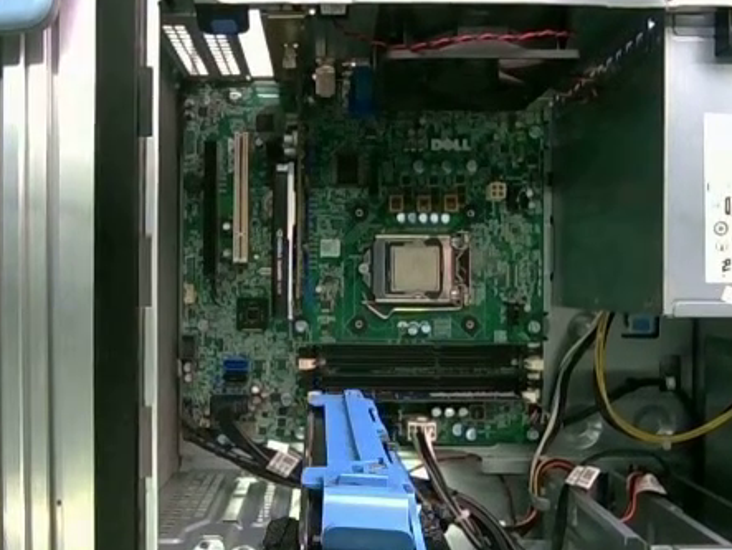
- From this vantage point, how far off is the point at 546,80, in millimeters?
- Depth: 339 mm.
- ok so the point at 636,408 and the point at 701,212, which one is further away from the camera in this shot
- The point at 636,408 is further.
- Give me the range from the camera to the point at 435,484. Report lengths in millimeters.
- The camera is 391 mm from the point at 435,484.
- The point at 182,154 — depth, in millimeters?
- That's 431 mm.
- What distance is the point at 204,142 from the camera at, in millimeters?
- The camera is 429 mm from the point at 204,142.
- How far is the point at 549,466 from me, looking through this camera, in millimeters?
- It's roughly 421 mm from the lens.
